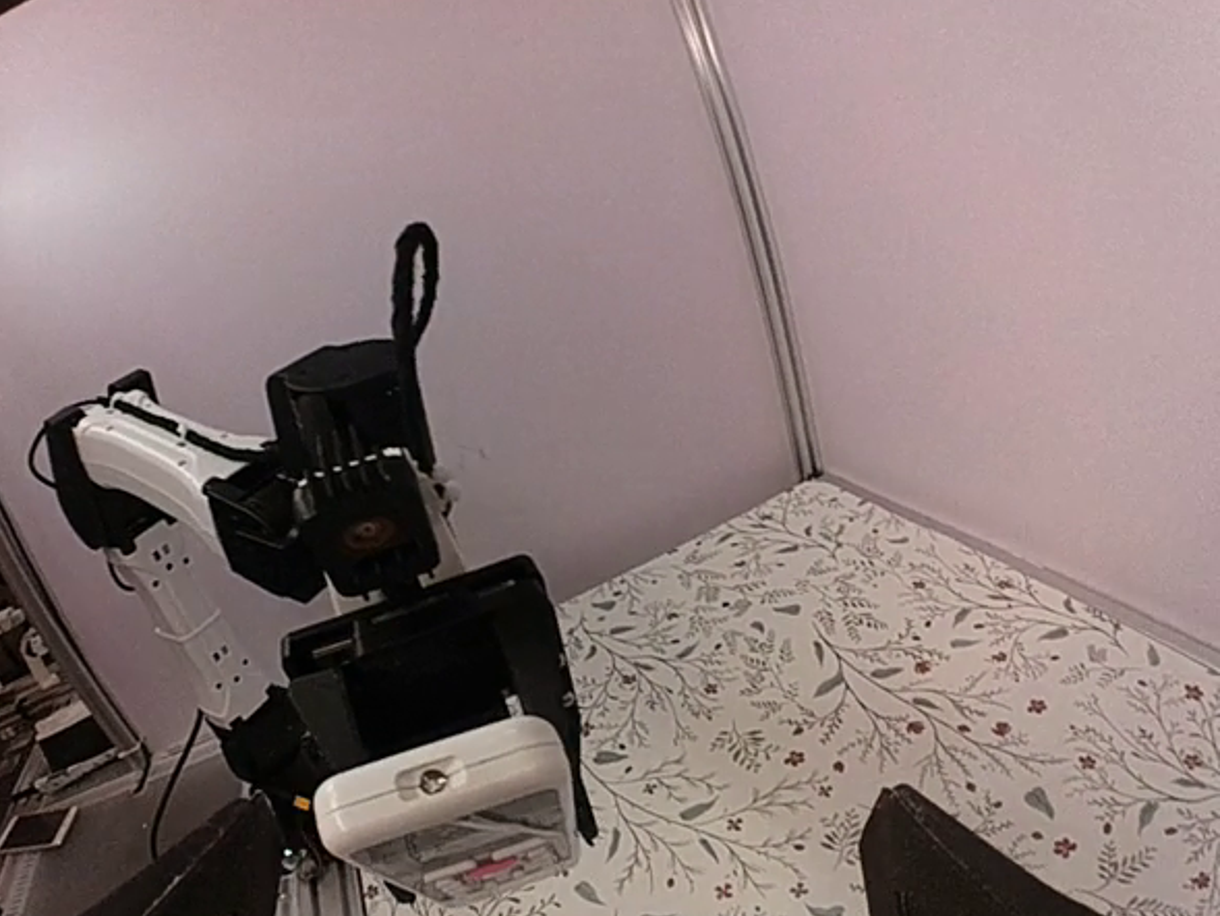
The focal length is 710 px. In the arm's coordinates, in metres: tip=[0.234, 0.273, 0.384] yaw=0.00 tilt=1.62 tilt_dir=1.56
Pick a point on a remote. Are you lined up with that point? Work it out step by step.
Remote: pixel (452, 815)
Going straight down, the gripper lands: below the picture
Offset right in the picture: about -0.028 m
Offset up in the picture: about 0.028 m
Picture right, in the arm's axes = (cos(yaw), sin(yaw)) = (cos(0.00), sin(0.00)) = (1.000, 0.000)
Picture up, in the arm's axes = (-sin(yaw), cos(yaw)) = (0.000, 1.000)
Move = offset right * picture right + offset up * picture up = -0.028 * (1.000, 0.000) + 0.028 * (0.000, 1.000) = (-0.028, 0.028) m
Goal = tip + move = (0.234, 0.273) + (-0.028, 0.028) = (0.206, 0.301) m
Distance to move = sqrt((-0.028)^2 + 0.028^2) = 0.040 m
Lined up (within 0.02 m)? 0.040 >= 0.02, so no
